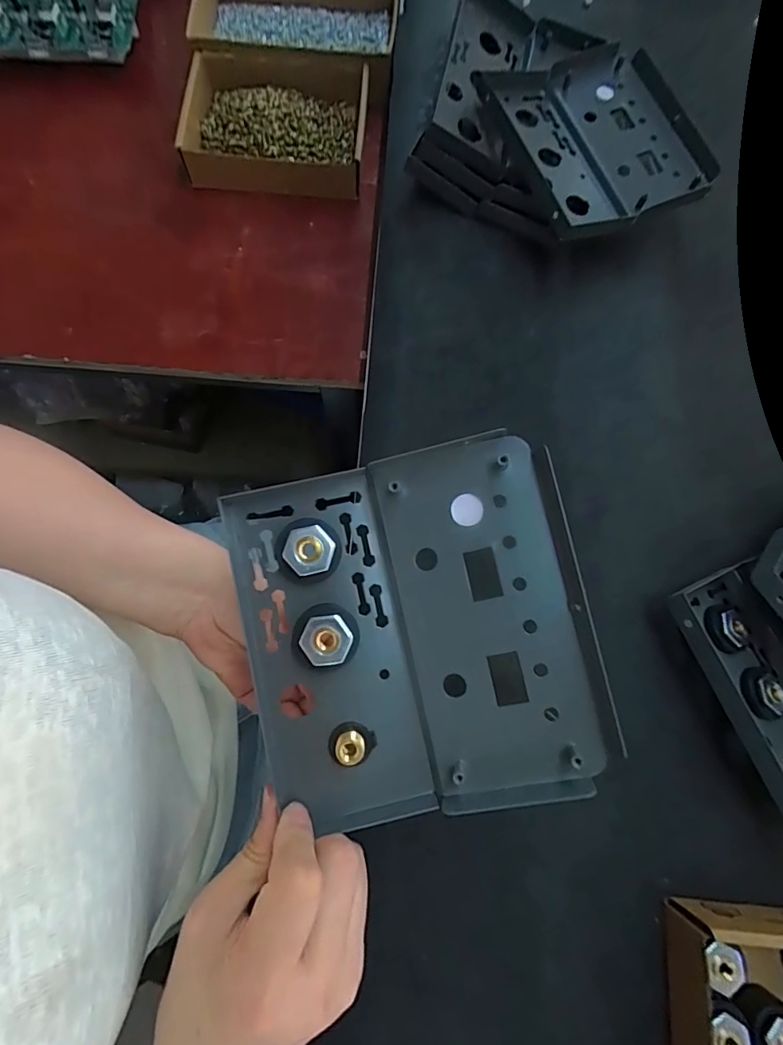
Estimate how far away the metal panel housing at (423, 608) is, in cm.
21.5
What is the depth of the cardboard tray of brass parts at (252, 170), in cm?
47.3
